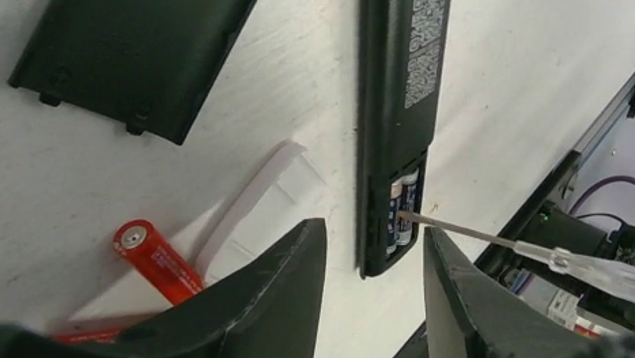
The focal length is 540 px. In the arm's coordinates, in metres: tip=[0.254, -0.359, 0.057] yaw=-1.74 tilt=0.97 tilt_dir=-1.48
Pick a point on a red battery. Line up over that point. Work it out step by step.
Red battery: pixel (140, 242)
Spot straight below the gripper: (276, 183)
Gap right in the image ≈ -0.046 m
Gap up in the image ≈ 0.014 m, ignoring height (the point only appears below the landing spot because of the viewpoint)
Image right, in the arm's axes = (cos(yaw), sin(yaw)) = (cos(-1.74), sin(-1.74)) = (-0.168, -0.986)
Image up, in the arm's axes = (-sin(yaw), cos(yaw)) = (0.986, -0.168)
Move = gap right · image right + gap up · image up = -0.046 · (-0.168, -0.986) + 0.014 · (0.986, -0.168) = (0.022, 0.043) m
New position = tip + move = (0.254, -0.359) + (0.022, 0.043) = (0.276, -0.316) m
Length of the move = √(0.022² + 0.043²) = 0.048 m
Lined up before the move (within 0.02 m)? 0.048 ≥ 0.02, so no
